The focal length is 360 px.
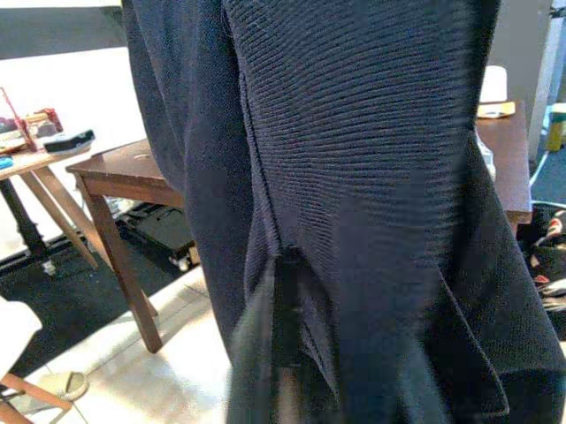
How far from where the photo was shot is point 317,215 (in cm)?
8.1

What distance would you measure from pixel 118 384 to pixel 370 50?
1210mm

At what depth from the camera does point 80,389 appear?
3.307 feet

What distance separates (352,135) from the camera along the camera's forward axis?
0.065 meters

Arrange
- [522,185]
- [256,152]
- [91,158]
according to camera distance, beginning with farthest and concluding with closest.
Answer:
[91,158], [522,185], [256,152]

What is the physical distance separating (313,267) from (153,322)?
1156mm

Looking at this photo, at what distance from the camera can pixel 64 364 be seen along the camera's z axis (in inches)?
43.78

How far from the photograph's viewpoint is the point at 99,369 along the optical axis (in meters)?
1.081

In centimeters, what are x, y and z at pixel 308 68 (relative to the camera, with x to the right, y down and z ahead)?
(0.5, -2.7, 6.8)

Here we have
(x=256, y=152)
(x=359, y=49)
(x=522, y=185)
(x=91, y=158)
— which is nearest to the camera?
(x=359, y=49)

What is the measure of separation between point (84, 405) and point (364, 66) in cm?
122.5

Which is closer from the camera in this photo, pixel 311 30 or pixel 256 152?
pixel 311 30

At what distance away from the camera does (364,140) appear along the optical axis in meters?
0.064

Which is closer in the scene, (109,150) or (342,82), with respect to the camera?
(342,82)

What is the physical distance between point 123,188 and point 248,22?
870 millimetres

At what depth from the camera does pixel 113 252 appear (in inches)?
39.11

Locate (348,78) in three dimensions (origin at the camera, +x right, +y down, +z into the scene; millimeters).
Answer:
(11, -23, 63)

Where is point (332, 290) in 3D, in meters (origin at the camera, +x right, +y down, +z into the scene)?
(0.011, 0.018, 0.079)

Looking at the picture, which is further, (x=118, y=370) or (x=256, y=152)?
(x=118, y=370)

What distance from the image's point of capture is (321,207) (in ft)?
0.256

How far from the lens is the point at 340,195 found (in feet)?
0.231

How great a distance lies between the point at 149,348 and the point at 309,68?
123.0 cm
